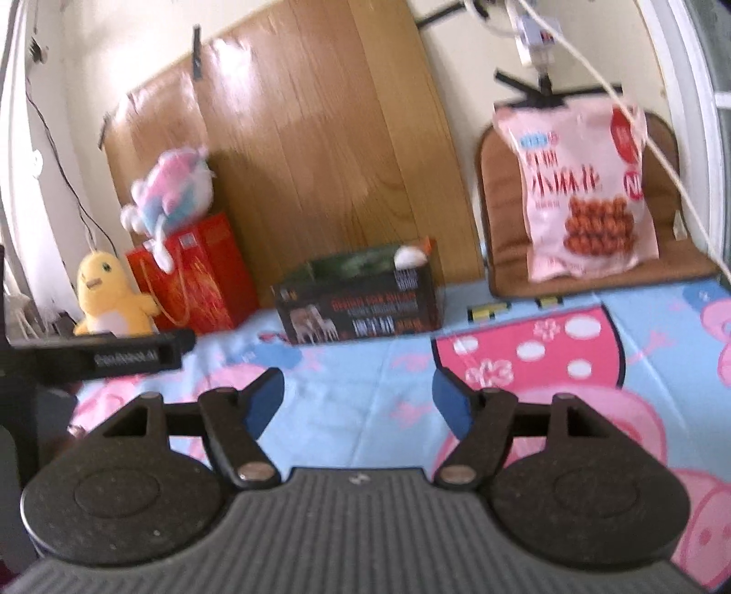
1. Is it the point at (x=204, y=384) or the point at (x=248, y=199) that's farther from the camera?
the point at (x=248, y=199)
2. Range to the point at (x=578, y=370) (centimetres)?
24.2 cm
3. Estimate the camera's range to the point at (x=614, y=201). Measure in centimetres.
32.5 cm
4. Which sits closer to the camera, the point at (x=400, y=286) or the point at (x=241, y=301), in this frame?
the point at (x=400, y=286)
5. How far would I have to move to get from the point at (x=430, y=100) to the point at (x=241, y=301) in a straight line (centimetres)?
46.3 cm
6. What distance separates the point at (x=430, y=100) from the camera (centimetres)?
42.5 cm
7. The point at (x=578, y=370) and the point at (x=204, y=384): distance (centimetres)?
42.4 cm
